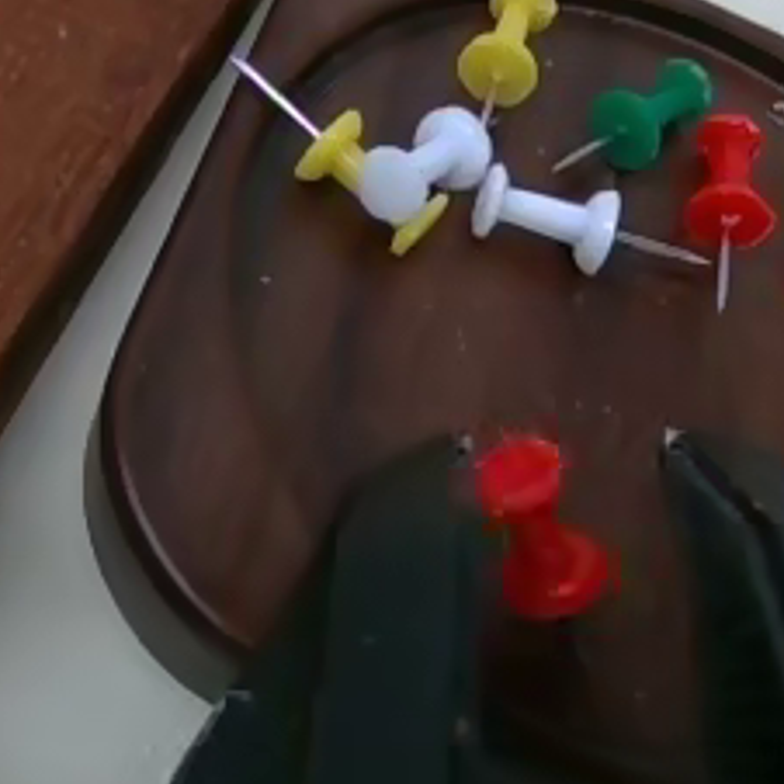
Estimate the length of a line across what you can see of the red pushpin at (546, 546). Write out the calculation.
Actual size ≈ 1.5 cm
Edge pixels: (517, 436), (566, 617)
Apparent size = √((566 − 517)² + (617 − 436)²) = 188 px
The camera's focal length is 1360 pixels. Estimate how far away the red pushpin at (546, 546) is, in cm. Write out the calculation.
Distance from the camera = focal length × actual size ÷ apparent size = 1360 × 1.5 ÷ 188 = 10.9 cm
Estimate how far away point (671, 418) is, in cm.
12.7
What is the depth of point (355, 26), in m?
0.131
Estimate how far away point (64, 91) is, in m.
0.112
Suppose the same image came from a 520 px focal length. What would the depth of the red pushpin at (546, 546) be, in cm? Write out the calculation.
Distance from the camera = focal length × actual size ÷ apparent size = 520 × 1.5 ÷ 188 = 4.1 cm
